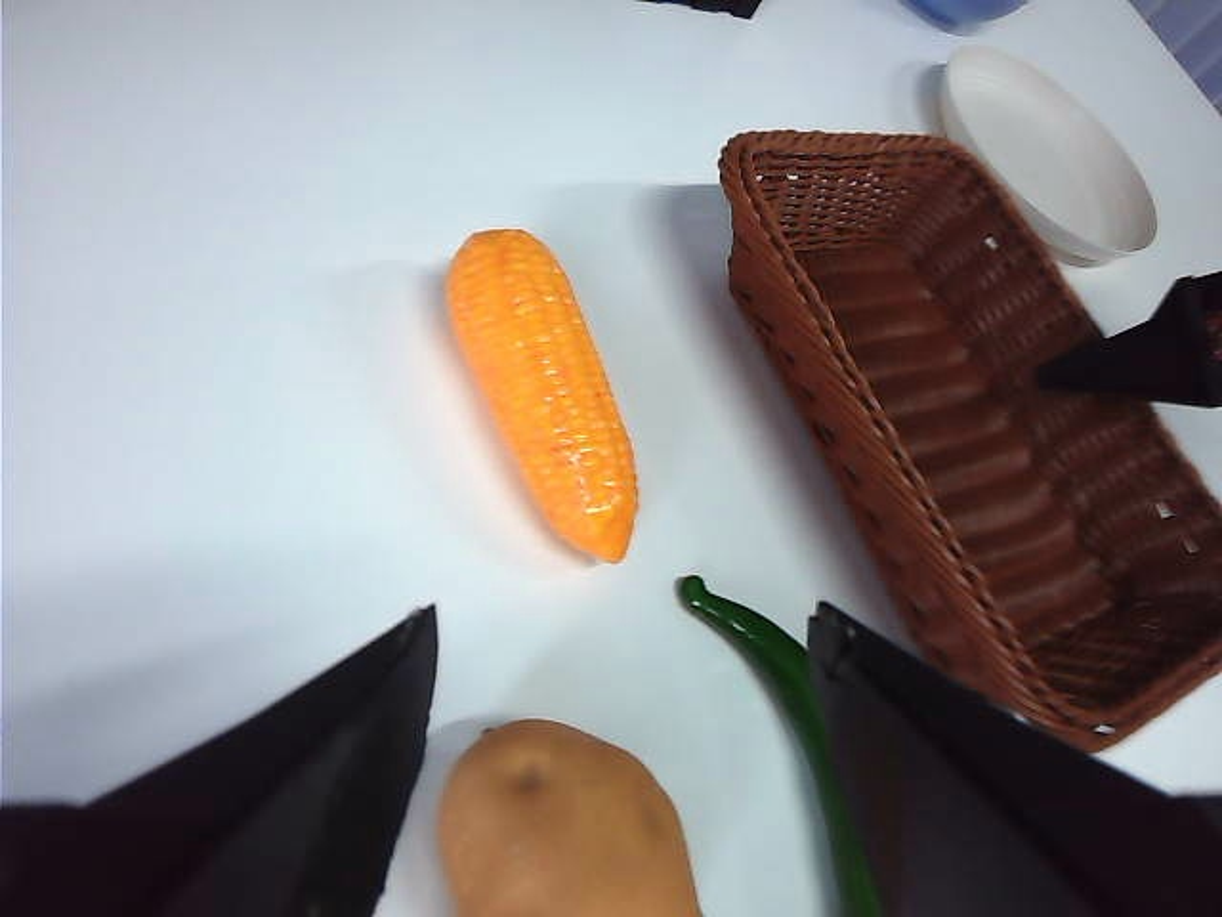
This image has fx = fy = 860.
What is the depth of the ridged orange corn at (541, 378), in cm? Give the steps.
True span ≈ 13.4 cm
Edge pixels: (481, 232), (615, 560)
Span in pixels = √((615 − 481)² + (560 − 232)²) = 354 px
Distance from the camera = focal length × true span ÷ span in pixels = 860 × 13.4 ÷ 354 = 32.6 cm
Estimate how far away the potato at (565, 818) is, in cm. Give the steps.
True span ≈ 6.3 cm
Edge pixels: (440, 818), (676, 818)
Span in pixels = 676 − 440 = 236 px
Distance from the camera = focal length × true span ÷ span in pixels = 860 × 6.3 ÷ 236 = 23.0 cm
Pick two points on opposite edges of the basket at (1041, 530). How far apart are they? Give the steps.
True span ≈ 27.7 cm
Edge pixels: (774, 132), (1159, 711)
Span in pixels = √((1159 − 774)² + (711 − 132)²) = 695 px
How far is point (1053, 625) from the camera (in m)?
0.395
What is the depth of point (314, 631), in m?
0.286
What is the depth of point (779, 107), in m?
0.557
